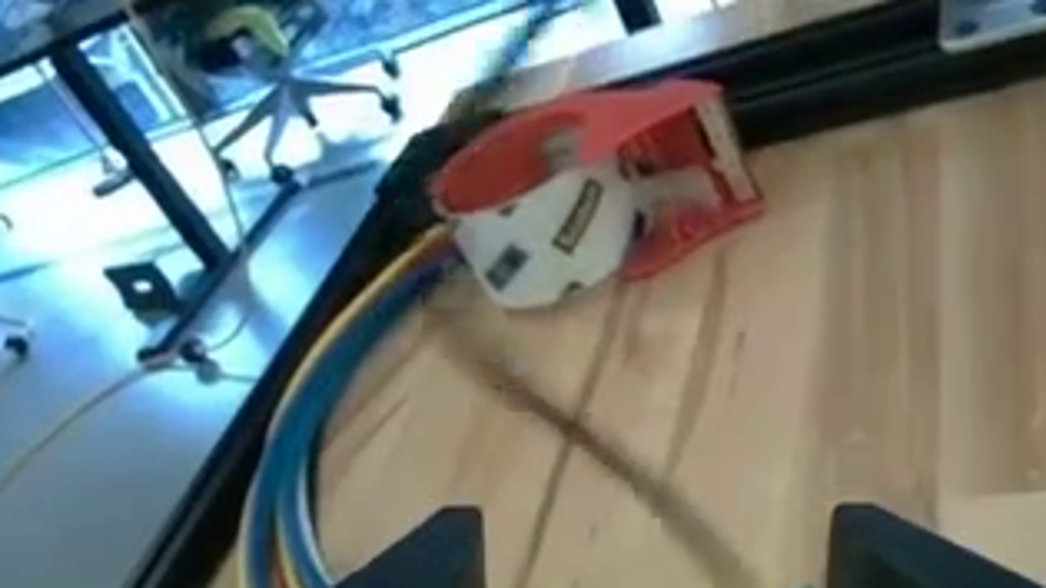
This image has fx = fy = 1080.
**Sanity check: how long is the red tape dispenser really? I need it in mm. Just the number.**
121

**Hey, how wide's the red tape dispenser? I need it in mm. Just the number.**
84

